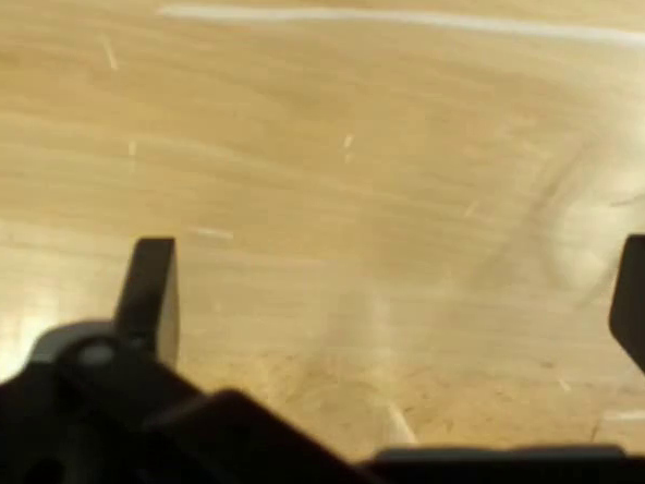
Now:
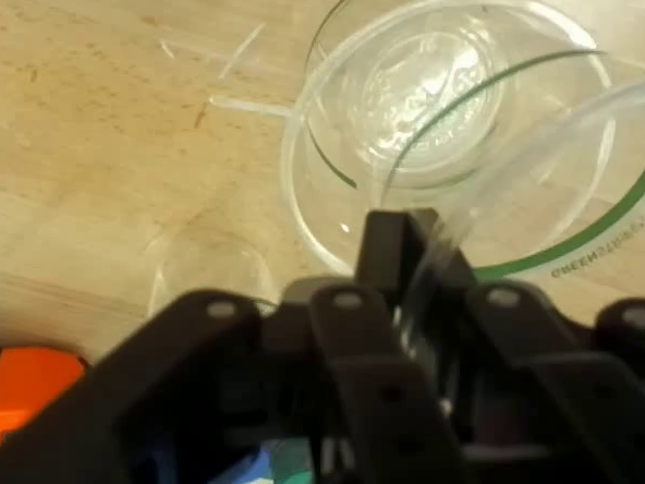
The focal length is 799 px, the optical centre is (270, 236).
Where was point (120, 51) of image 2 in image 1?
[524, 394]
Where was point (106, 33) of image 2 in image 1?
[511, 382]
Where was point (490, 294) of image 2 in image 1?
on the gripper
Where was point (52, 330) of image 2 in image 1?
out of view
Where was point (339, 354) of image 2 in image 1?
on the gripper
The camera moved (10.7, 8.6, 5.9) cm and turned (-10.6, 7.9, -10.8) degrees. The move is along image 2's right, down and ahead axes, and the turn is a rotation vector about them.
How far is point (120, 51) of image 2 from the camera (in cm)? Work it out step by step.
Same point in image 1: (524, 394)
Lens distortion: small
With the camera's turn undone = (524, 394) rotated by (10.6, -7.9, 10.8) degrees = (385, 274)
Disparity in x = 385 − 120 = 265 px
Pixels from centre = 385 − 270 = 115 px
Depth = (focal length × move right − pixels from centre × move ahead) ÷ disparity = (799 × 10.7 − 115 × 5.9) ÷ 265 = (8549.3 − 678.5) ÷ 265 = 7870.8 ÷ 265 = 29.7 cm
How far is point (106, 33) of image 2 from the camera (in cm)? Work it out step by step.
Same point in image 1: (511, 382)
Lens distortion: small
With the camera's turn undone = (511, 382) rotated by (10.6, -7.9, 10.8) degrees = (375, 261)
Disparity in x = 375 − 106 = 269 px
Pixels from centre = 375 − 270 = 105 px
Depth = (focal length × move right − pixels from centre × move ahead) ÷ disparity = (799 × 10.7 − 105 × 5.9) ÷ 269 = (8549.3 − 619.5) ÷ 269 = 7929.8 ÷ 269 = 29.5 cm
